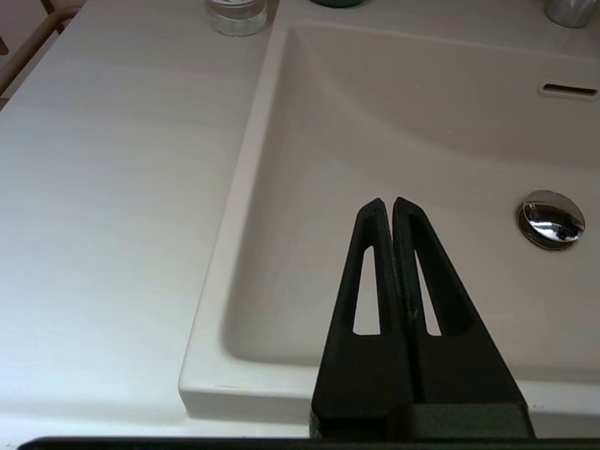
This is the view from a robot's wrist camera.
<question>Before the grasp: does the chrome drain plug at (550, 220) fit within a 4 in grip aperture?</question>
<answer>Yes.</answer>
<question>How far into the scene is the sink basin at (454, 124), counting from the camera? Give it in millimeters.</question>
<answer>From the lens, the sink basin at (454, 124) is about 447 mm away.</answer>
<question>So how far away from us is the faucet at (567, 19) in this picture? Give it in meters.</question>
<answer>The range from the camera to the faucet at (567, 19) is 0.423 m.</answer>
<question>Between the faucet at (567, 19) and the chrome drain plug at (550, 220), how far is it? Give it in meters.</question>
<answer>As the crow flies, the chrome drain plug at (550, 220) to the faucet at (567, 19) is 0.213 m.</answer>
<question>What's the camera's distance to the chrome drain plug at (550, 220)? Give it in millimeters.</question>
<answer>Along the camera's viewing axis, the chrome drain plug at (550, 220) is 427 mm out.</answer>
